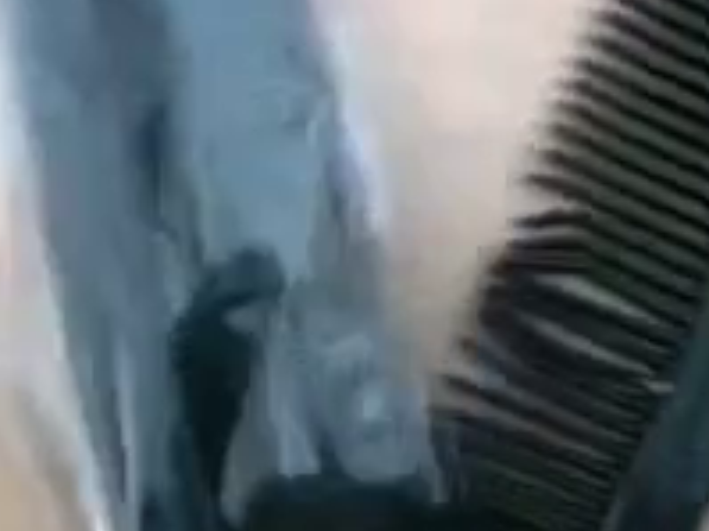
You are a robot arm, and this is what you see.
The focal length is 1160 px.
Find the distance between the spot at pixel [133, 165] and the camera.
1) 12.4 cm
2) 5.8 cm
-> 1) 12.4 cm
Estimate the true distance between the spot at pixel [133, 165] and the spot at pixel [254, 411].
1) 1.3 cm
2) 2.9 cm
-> 2) 2.9 cm
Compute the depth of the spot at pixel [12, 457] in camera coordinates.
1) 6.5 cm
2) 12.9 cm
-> 2) 12.9 cm
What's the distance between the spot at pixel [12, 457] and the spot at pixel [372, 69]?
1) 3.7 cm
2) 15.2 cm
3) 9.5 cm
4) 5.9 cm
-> 4) 5.9 cm
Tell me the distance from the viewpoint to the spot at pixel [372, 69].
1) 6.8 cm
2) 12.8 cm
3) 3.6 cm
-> 2) 12.8 cm
